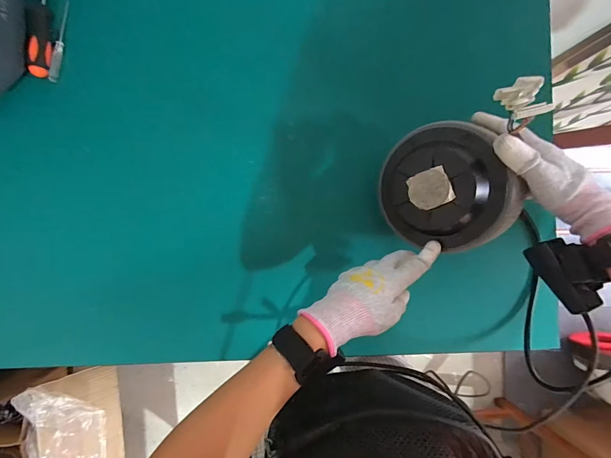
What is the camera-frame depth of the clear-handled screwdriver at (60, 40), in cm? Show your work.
Edge pixels: (68, 0), (51, 82)
Real size across the line of sight ~ 11.3 cm
Size in the image = sqrt((68 - 51)**2 + (82 - 0)**2) = 84 px
Focal length ~ 330 px
Depth = focal length * real size / size in the image = 330 * 11.3 / 84 = 44.4 cm
